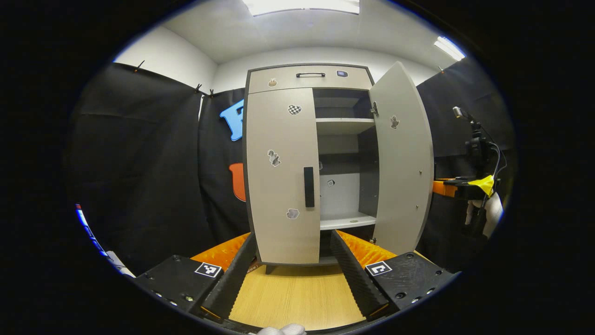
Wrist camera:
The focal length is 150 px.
From the camera, how far is the black handle located at <309, 187>?

Around 233 millimetres

From the camera, how far is the grey shoe cabinet located at <307, 77>?

Around 238 millimetres

From the camera, how far is the surface at <235, 108>?

Around 467 millimetres

From the camera, how far is the surface at <202, 256>?

Around 74 millimetres

From the camera, how far is the surface at <359, 142>?

Around 360 millimetres

From the camera, how far is the surface at <390, 171>?

Around 204 millimetres

I need to know: is the surface at <194, 110> nearer the camera than the surface at <283, 114> is?

No

